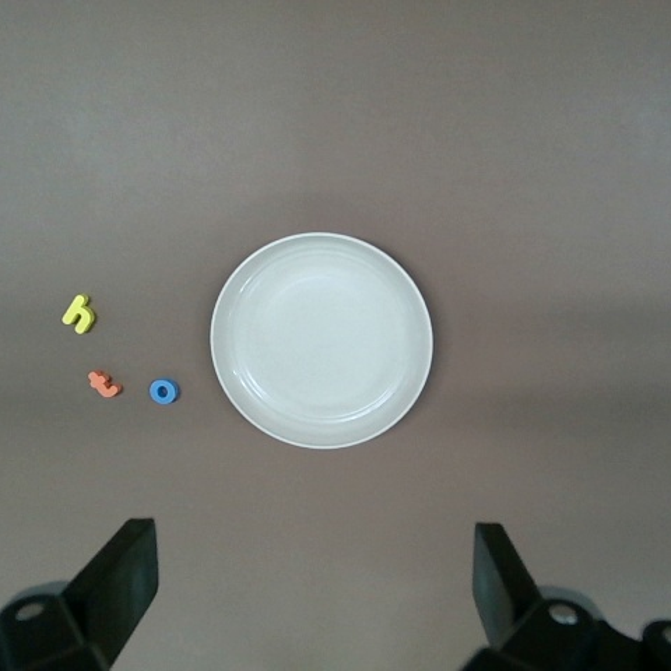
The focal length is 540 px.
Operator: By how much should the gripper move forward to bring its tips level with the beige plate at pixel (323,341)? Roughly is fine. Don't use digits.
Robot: fourteen inches
